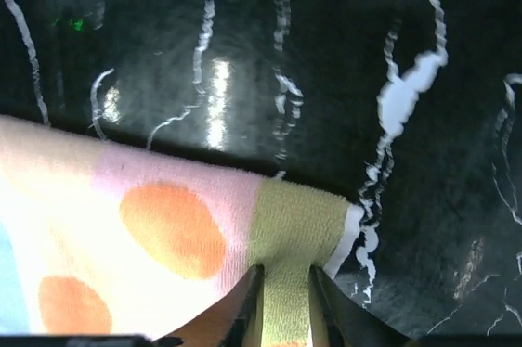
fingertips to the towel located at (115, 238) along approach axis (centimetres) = 1.5
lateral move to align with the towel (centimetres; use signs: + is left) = +7.3
